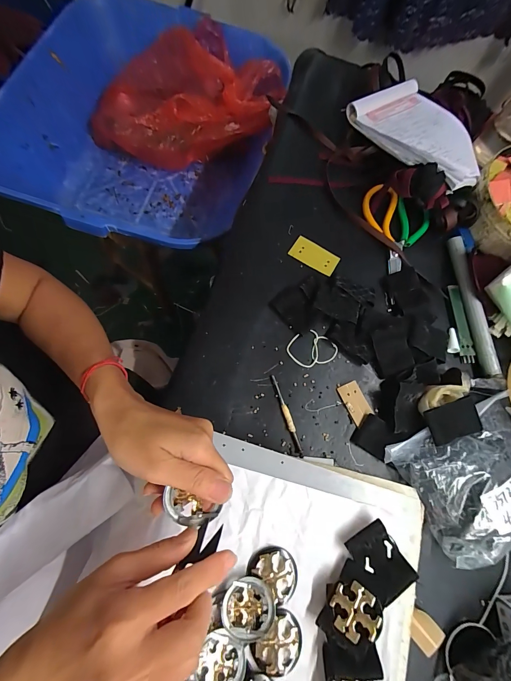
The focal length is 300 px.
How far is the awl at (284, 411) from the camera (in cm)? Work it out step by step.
Endpoints: (272, 374), (301, 458)
Real size ≈ 10.6 cm
Size in pixels = √((301 − 272)² + (458 − 374)²) = 89 px
Distance = focal length × real size ÷ size in pixels = 300 × 10.6 ÷ 89 = 35.7 cm
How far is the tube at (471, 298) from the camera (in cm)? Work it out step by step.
Endpoints: (451, 237), (493, 377)
Real size ≈ 20.0 cm
Size in pixels = √((493 − 451)² + (377 − 237)²) = 146 px
Distance = focal length × real size ÷ size in pixels = 300 × 20.0 ÷ 146 = 41.1 cm
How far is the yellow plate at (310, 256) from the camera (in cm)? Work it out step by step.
Endpoints: (293, 244), (335, 268)
Real size ≈ 6.9 cm
Size in pixels = √((335 − 293)² + (268 − 244)²) = 48 px
Distance = focal length × real size ÷ size in pixels = 300 × 6.9 ÷ 48 = 43.1 cm
